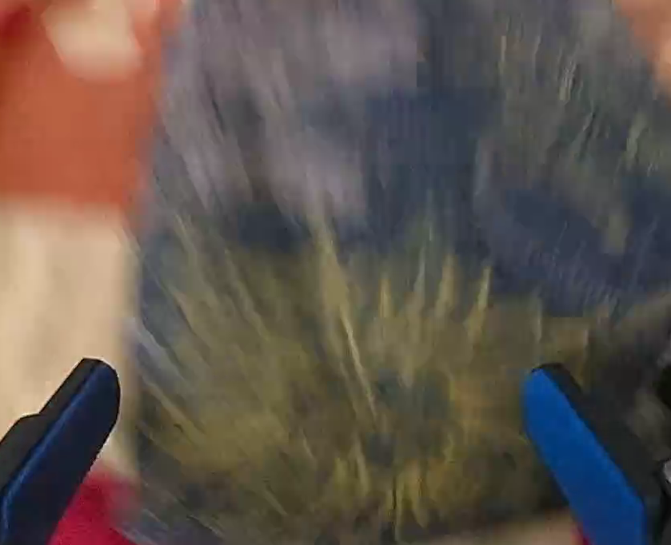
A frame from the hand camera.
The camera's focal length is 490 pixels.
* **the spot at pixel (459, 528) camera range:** 10.4 cm.
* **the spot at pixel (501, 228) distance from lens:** 12.6 cm.
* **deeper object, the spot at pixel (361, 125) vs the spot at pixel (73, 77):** The spot at pixel (73, 77).
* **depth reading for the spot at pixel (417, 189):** 12.9 cm.
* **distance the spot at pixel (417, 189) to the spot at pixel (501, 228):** 2.5 cm.
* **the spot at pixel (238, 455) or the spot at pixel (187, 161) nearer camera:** The spot at pixel (238, 455).
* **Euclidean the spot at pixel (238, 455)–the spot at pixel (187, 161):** 7.7 cm.
